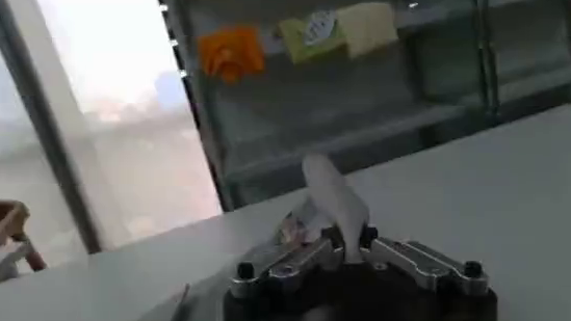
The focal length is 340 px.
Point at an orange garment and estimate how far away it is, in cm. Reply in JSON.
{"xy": [230, 49], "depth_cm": 101.2}
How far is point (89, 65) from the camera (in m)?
1.482
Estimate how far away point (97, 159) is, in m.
1.557
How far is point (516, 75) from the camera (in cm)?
180.5
